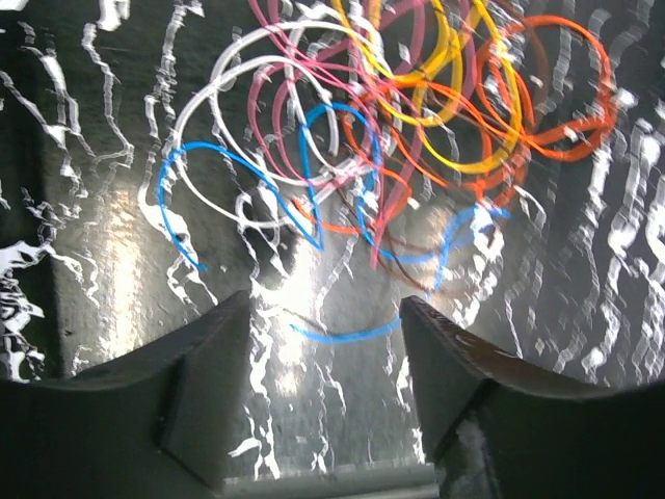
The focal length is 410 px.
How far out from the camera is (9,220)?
213 millimetres

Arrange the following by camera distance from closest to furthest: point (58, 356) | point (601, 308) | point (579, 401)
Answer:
point (579, 401) < point (58, 356) < point (601, 308)

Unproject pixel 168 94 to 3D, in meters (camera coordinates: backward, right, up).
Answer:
(-0.224, -0.092, 0.089)

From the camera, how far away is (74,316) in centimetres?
23.0

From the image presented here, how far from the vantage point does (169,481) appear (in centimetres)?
7.7

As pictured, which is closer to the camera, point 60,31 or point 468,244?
point 60,31

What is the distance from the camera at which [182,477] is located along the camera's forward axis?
0.08 metres

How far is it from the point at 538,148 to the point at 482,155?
4.8 cm

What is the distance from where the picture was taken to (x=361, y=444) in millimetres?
293

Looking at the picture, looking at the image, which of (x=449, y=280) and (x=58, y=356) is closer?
(x=58, y=356)

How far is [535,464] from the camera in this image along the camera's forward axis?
0.06m

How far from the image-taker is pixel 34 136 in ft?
0.69

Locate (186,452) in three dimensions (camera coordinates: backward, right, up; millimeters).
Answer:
(-83, -30, -41)

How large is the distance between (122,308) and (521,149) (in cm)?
28.4

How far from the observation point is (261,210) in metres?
0.25

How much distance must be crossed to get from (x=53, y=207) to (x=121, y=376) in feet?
0.64
